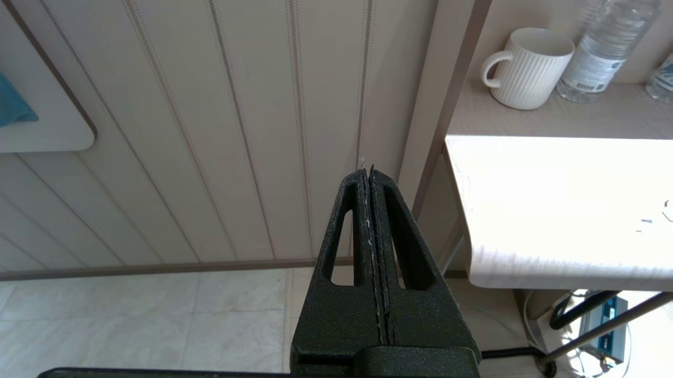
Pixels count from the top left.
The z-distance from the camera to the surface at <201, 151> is 31.0in.
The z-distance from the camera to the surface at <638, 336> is 43.9in.
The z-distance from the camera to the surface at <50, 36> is 23.1in.
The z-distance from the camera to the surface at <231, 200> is 36.4in.
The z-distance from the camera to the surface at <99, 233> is 41.2in.
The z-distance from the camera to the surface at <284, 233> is 41.7in.
